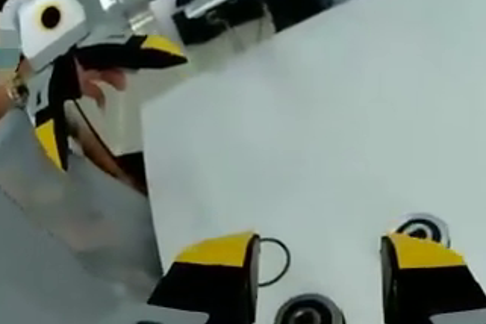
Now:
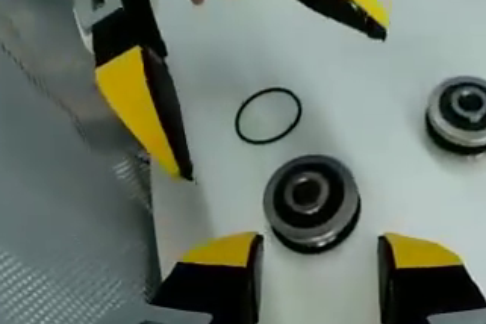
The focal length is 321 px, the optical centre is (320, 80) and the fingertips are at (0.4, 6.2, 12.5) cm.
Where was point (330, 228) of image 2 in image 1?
out of view
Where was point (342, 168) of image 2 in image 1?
[329, 302]
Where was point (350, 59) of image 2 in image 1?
[321, 193]
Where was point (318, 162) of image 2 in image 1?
[310, 299]
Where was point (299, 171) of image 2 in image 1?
[296, 308]
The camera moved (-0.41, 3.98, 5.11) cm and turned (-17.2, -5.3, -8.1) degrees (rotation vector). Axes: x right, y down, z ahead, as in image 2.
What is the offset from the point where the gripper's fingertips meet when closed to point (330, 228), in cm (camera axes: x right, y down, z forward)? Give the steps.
In image 1: out of view, so can't triangulate
Estimated depth ≈ 11.7 cm
Right of the camera ≈ 0.4 cm
Down from the camera ≈ 5.9 cm
From the fingertips = (right, down, depth) − fingertips = (0.4, 5.9, 11.7) − (0.4, 6.2, 12.5) = (0.0, -0.3, -0.8) cm
Between the fingers? yes
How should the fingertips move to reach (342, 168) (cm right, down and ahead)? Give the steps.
In image 1: (329, 302)
Lens distortion: too large to triangulate
Estimated depth ≈ 13.4 cm
Right of the camera ≈ 1.0 cm
Down from the camera ≈ 3.8 cm
From the fingertips = (right, down, depth) − fingertips = (1.0, 3.8, 13.4) − (0.4, 6.2, 12.5) = (0.6, -2.4, 0.9) cm
Between the fingers? no
